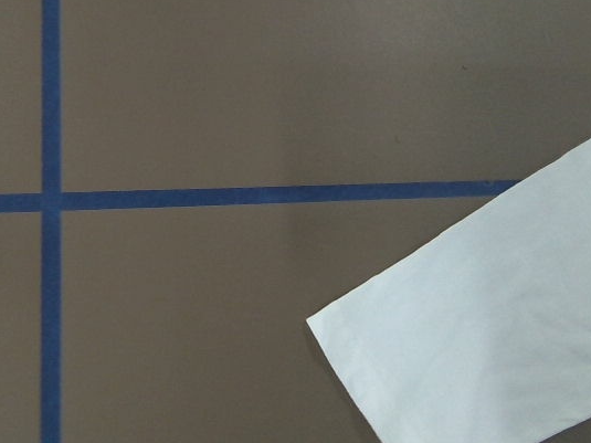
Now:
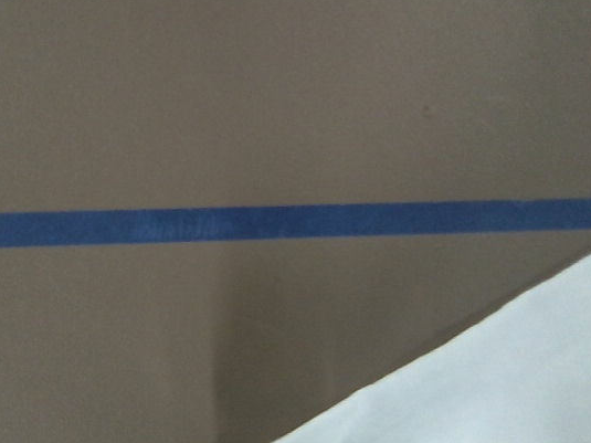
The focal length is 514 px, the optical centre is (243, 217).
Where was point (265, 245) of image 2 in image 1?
[322, 204]
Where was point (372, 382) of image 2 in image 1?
[379, 273]
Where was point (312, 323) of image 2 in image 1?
[347, 243]
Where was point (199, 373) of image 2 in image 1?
[293, 269]
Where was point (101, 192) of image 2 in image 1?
[242, 178]
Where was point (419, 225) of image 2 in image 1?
[396, 194]
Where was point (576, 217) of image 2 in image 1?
[472, 190]
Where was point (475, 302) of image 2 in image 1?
[426, 232]
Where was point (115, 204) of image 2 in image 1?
[249, 184]
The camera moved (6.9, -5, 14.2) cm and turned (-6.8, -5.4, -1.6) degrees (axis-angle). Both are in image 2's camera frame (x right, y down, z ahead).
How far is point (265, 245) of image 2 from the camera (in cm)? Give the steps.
In image 1: (322, 204)
Lens distortion: small
Corrected for the turn = (322, 204) rotated by (6.8, 5.4, 1.6) degrees = (375, 145)
Disparity in x = 375 - 265 = 110 px
Pixels from centre = 375 - 243 = 132 px
Depth = (focal length * move right - pixels from centre * move ahead) / disparity = (514 * 6.9 - 132 * 14.2) / 110 = (3546.6 - 1874.4) / 110 = 1672.2 / 110 = 15.2 cm
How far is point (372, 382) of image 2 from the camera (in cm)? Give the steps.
In image 1: (379, 273)
Lens distortion: small
Corrected for the turn = (379, 273) rotated by (6.8, 5.4, 1.6) degrees = (430, 217)
Disparity in y = 217 - 382 = -165 px
Pixels from centre = 217 - 217 = 0 px
Depth = (focal length * move down - pixels from centre * move ahead) / disparity = (514 * (-5) - 0 * 14.2) / (-165) = (-2570 - 0) / (-165) = -2570 / (-165) = 15.6 cm
